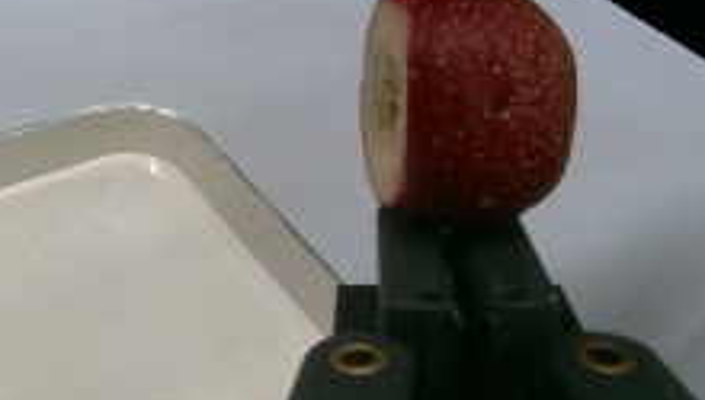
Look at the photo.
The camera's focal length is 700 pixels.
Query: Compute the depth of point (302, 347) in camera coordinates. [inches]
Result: 8.6 in from the camera.
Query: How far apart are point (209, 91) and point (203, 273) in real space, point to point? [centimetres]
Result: The distance is about 10.7 cm.
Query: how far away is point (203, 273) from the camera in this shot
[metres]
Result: Approximately 0.231 m.
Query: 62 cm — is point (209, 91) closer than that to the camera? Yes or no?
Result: Yes
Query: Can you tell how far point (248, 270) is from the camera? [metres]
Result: Somewhere near 0.236 m.
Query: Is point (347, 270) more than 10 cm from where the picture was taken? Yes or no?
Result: Yes
